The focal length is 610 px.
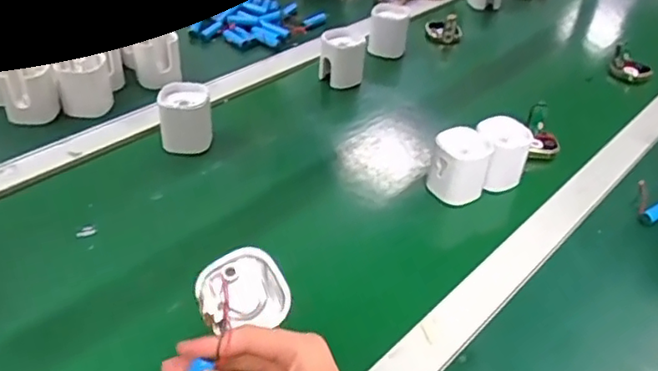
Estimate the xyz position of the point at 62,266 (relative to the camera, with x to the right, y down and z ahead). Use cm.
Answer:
(-24.4, 7.4, 55.3)

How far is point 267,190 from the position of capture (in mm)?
672

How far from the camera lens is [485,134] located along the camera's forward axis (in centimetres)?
67.6

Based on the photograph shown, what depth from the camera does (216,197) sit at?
2.151 feet

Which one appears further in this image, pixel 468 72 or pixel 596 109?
pixel 468 72

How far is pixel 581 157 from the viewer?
782 mm

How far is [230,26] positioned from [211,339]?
692 mm

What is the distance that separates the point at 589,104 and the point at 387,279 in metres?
0.438

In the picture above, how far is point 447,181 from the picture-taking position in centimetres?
65.9

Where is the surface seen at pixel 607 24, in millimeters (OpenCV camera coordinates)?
(987, -569, 2144)

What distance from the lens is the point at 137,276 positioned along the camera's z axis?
0.558 m

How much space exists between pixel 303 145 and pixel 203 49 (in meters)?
0.303

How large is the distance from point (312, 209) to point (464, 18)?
2.241 feet

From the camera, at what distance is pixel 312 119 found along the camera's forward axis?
2.648ft

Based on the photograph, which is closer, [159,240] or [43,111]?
[159,240]

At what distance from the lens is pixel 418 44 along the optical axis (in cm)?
101.2

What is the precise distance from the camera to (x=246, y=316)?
395 mm

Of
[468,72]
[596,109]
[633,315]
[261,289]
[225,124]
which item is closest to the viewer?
[261,289]

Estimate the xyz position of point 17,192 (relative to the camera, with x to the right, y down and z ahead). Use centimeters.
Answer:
(-31.7, 0.7, 61.5)

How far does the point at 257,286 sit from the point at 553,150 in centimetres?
49.0

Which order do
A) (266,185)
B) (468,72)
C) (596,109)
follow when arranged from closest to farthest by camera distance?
1. (266,185)
2. (596,109)
3. (468,72)

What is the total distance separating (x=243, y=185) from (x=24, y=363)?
0.919 ft

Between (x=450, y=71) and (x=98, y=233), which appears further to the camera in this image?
(x=450, y=71)
